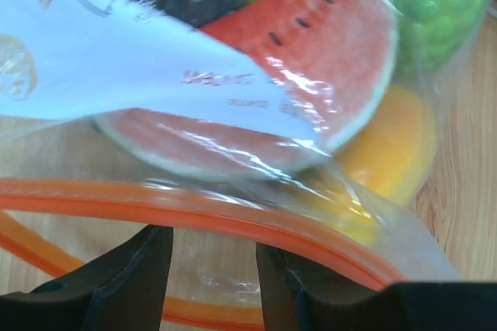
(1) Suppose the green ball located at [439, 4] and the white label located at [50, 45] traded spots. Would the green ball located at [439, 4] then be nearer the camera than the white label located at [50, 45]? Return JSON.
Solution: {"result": "yes"}
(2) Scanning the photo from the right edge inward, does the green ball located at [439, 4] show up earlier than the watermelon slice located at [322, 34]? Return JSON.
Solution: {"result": "yes"}
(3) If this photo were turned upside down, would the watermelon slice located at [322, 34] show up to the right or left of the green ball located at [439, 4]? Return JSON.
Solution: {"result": "right"}
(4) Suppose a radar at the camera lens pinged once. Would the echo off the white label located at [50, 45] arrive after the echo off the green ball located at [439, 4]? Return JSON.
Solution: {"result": "no"}
